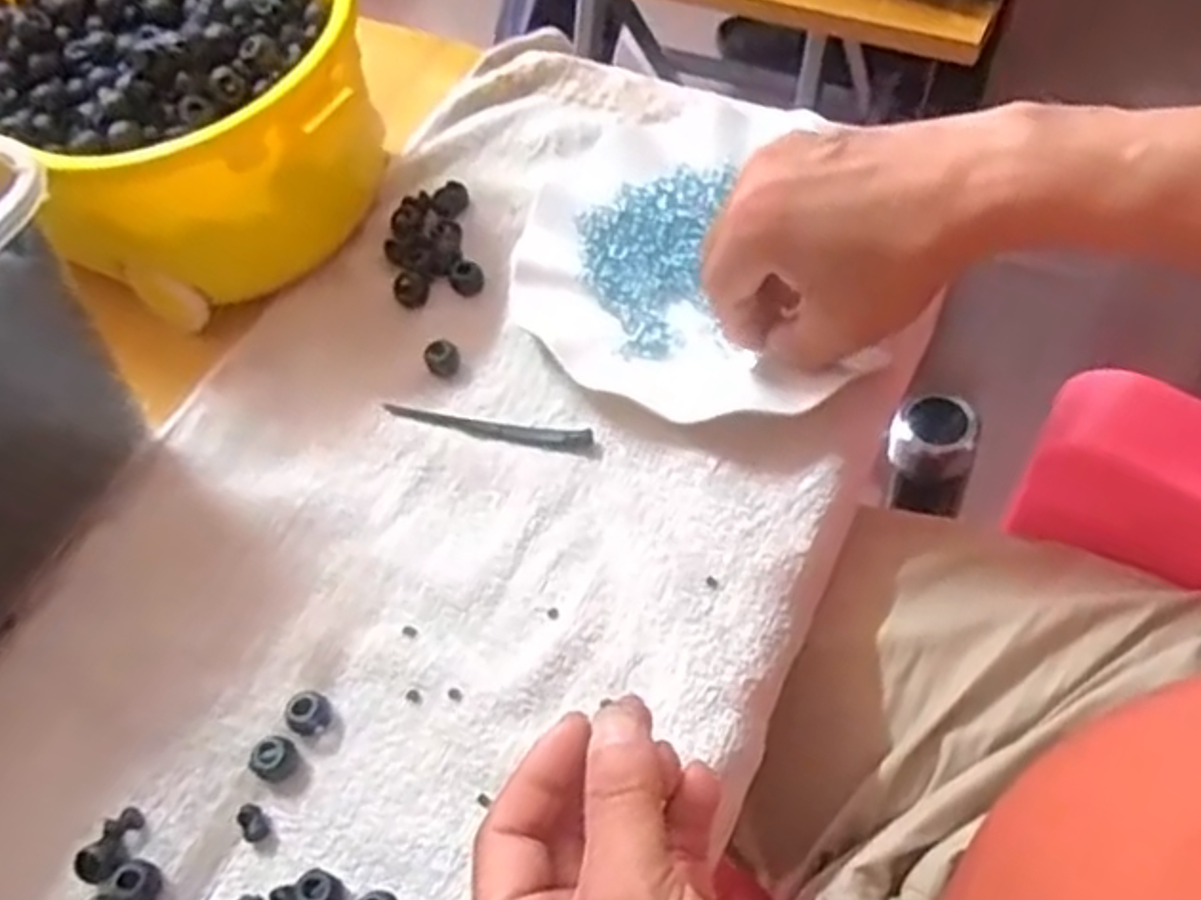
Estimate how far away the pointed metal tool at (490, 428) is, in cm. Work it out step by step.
Edges: (392, 417), (596, 444)
Real size parallel to the image plane: about 8.8 cm
Size in pixels = sqrt((596 - 392)^2 + (444 - 417)^2) = 206 px
Focal length: about 1090 px
Depth = focal length * real size / size in pixels = 1090 * 8.8 / 206 = 46.6 cm
